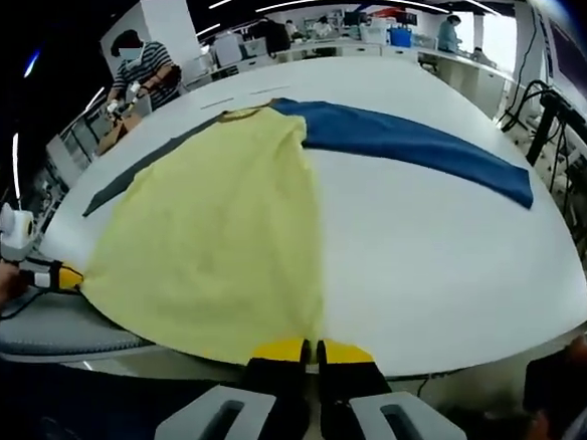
What distance separates the surface at (277,347) from the camera, in cm?
The depth of the surface at (277,347) is 8.9 centimeters.

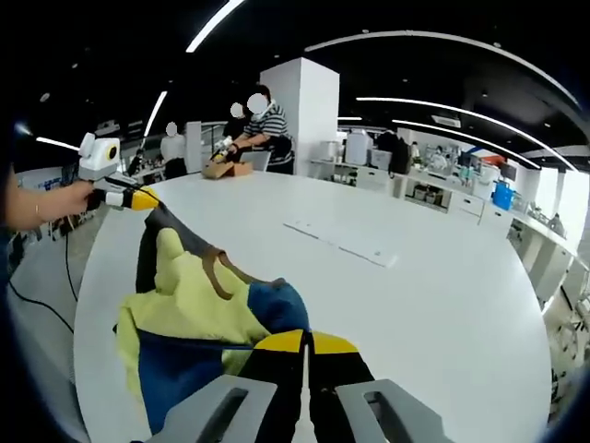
What distance separates the surface at (433,342) from the camera, in cm?
The depth of the surface at (433,342) is 19.3 centimeters.

